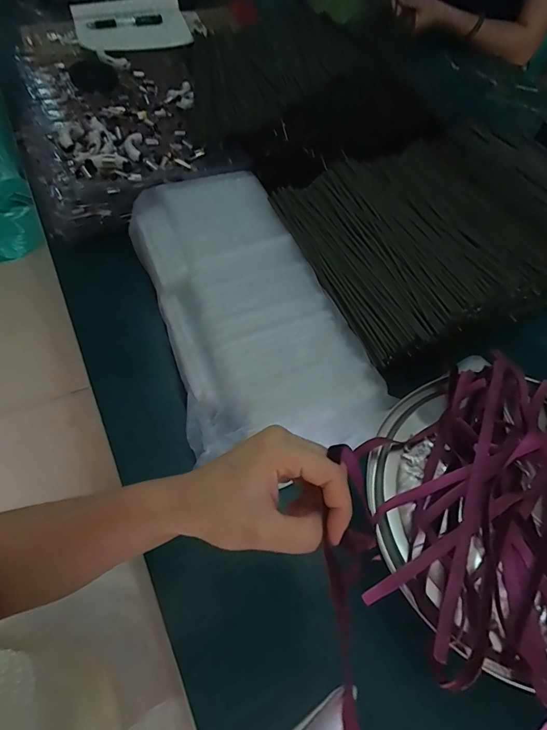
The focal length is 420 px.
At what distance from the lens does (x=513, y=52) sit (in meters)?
1.041

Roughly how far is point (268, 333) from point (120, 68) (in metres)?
0.559

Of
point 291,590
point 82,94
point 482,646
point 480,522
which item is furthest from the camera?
point 82,94

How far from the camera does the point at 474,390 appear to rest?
16.93 inches

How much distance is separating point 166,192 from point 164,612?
51.7 cm

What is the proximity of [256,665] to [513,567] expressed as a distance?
0.779ft

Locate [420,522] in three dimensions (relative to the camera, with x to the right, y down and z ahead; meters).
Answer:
(0.128, 0.138, 0.363)

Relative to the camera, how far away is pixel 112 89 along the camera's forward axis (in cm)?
65.2

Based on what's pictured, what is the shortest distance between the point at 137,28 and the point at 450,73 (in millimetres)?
699

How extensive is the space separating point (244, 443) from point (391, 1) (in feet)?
4.274

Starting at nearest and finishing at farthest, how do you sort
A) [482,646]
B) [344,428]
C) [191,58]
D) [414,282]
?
[482,646] → [344,428] → [414,282] → [191,58]

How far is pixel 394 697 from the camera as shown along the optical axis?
0.414 metres

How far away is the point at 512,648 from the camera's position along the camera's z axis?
317mm

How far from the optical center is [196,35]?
752mm

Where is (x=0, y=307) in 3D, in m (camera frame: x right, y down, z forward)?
(-0.951, -0.200, 1.446)

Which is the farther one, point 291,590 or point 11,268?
point 11,268

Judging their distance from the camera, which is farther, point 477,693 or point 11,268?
point 11,268

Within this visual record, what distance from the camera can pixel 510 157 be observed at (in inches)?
25.69

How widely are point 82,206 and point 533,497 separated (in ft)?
2.115

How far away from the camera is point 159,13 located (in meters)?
0.762

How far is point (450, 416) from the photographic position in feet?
1.345

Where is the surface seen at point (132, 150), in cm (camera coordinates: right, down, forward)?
(-19.6, -29.9, 57.8)

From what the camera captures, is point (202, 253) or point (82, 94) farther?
point (82, 94)
